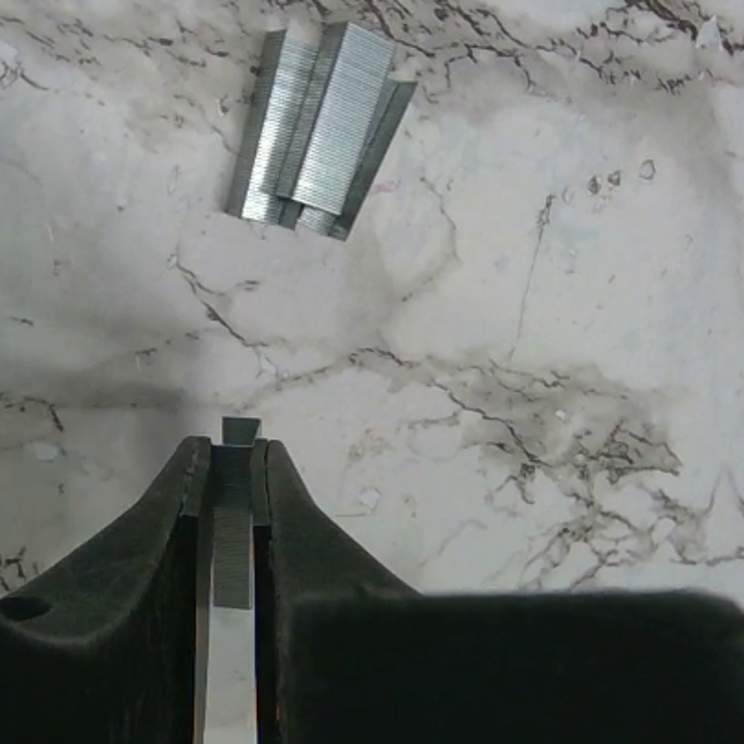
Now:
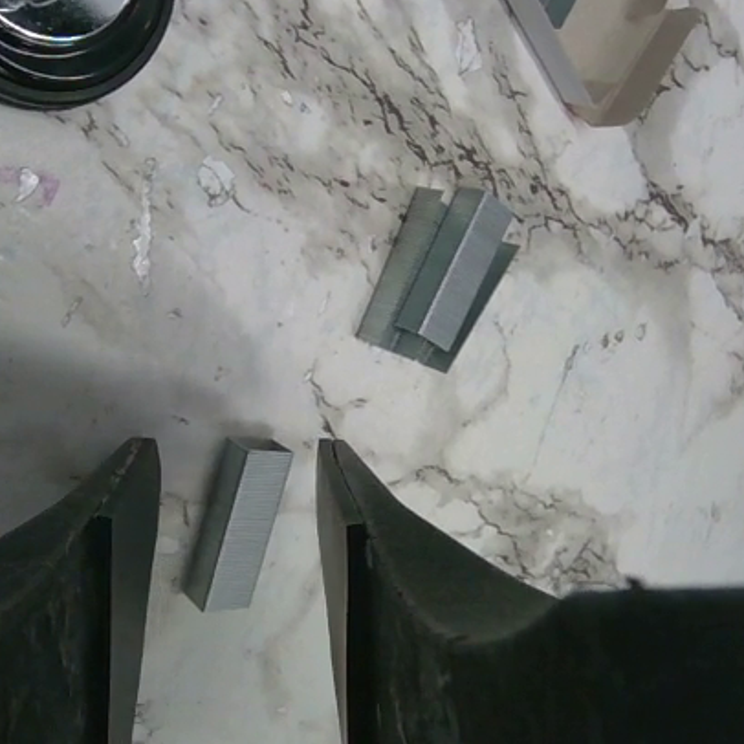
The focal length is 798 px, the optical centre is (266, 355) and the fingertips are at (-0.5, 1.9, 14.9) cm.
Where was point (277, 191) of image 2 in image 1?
[78, 61]
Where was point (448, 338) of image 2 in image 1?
[337, 202]
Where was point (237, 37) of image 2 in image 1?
out of view
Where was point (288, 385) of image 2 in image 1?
[149, 273]
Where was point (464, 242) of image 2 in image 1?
[331, 91]
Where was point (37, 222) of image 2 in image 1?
out of view
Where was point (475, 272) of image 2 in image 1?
[354, 123]
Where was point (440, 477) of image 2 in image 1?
[385, 360]
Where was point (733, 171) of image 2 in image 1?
out of view
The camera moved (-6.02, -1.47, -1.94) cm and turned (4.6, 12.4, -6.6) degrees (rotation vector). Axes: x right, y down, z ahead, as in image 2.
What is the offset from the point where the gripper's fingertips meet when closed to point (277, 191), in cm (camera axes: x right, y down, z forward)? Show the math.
In image 1: (78, 61)
Lens distortion: small
Corrected for the turn = (78, 61) rotated by (-4.6, -12.4, 6.6) degrees = (-74, 83)
Parallax in x = -74 - 277 = -351 px
Pixels from centre = -74 - 266 = -340 px
Depth = (focal length * move right - pixels from centre * move ahead) / parallax = (798 * (-6.02) - (-340) * (-1.94)) / (-351) = (-4803.96 - 659.6) / (-351) = -5463.56 / (-351) = 15.6 cm
Right of the camera = (x - centre x) * depth / focal length = (277 - 266) * 15.6 / 798 = 0.2 cm
Down from the camera = (y - centre y) * depth / focal length = (191 - 355) * 15.6 / 798 = -3.2 cm
From the fingertips = (right, down, depth) - fingertips = (0.2, -3.2, 15.6) - (-0.5, 1.9, 14.9) = (0.7, -5.1, 0.7) cm
Would closing now pinch that exact spot? no
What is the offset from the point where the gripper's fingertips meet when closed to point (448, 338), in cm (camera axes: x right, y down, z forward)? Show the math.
In image 1: (337, 202)
Lens distortion: small
Corrected for the turn = (337, 202) rotated by (-4.6, -12.4, 6.6) degrees = (177, 267)
Parallax in x = 177 - 448 = -271 px
Pixels from centre = 177 - 266 = -89 px
Depth = (focal length * move right - pixels from centre * move ahead) / parallax = (798 * (-6.02) - (-89) * (-1.94)) / (-271) = (-4803.96 - 172.66) / (-271) = -4976.62 / (-271) = 18.4 cm
Right of the camera = (x - centre x) * depth / focal length = (448 - 266) * 18.4 / 798 = 4.2 cm
Down from the camera = (y - centre y) * depth / focal length = (338 - 355) * 18.4 / 798 = -0.4 cm
From the fingertips = (right, down, depth) - fingertips = (4.2, -0.4, 18.4) - (-0.5, 1.9, 14.9) = (4.7, -2.3, 3.5) cm
Would closing now pinch that exact spot? no
